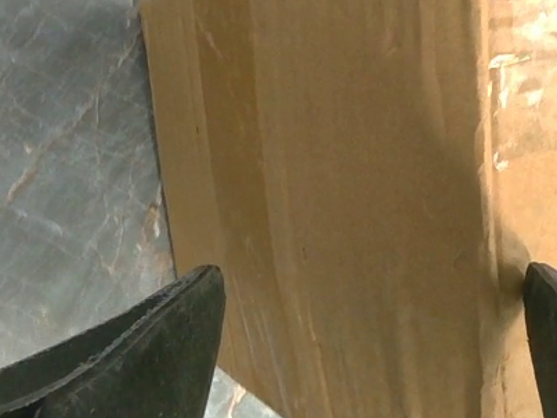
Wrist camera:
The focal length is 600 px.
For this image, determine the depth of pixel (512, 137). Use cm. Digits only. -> 12.7
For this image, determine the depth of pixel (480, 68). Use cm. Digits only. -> 12.1
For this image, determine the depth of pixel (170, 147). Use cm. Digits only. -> 27.0
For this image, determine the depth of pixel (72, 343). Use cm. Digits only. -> 9.9
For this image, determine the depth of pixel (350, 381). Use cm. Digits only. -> 17.9
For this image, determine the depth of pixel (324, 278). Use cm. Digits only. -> 17.9
